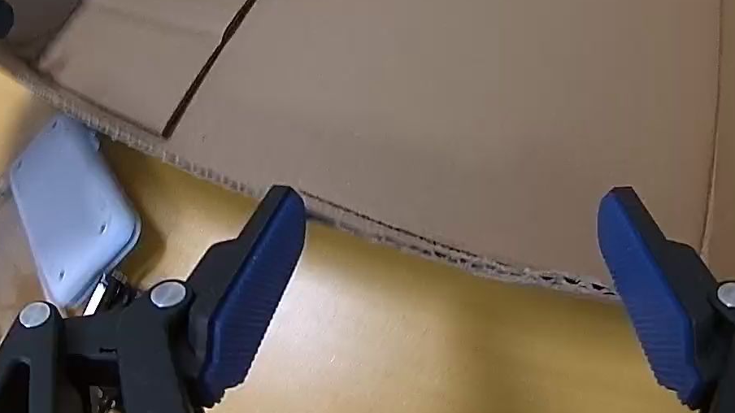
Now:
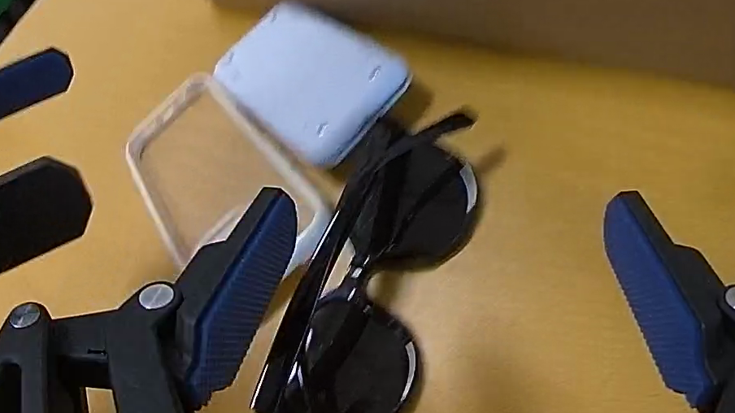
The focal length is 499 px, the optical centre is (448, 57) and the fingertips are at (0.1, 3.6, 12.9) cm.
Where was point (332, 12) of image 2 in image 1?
[100, 131]
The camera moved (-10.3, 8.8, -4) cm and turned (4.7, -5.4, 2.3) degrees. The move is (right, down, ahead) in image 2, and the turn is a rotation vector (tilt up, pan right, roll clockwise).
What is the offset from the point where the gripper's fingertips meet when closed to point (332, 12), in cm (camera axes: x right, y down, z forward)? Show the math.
Match in image 1: (100, 131)
Lens distortion: too large to triangulate
Estimated depth ≈ 27.9 cm
Right of the camera ≈ -6.7 cm
Down from the camera ≈ -2.6 cm
Offset = (right, down, depth) − fingertips = (-6.7, -2.6, 27.9) − (0.1, 3.6, 12.9) = (-6.8, -6.2, 15.0) cm
Between the fingers? no
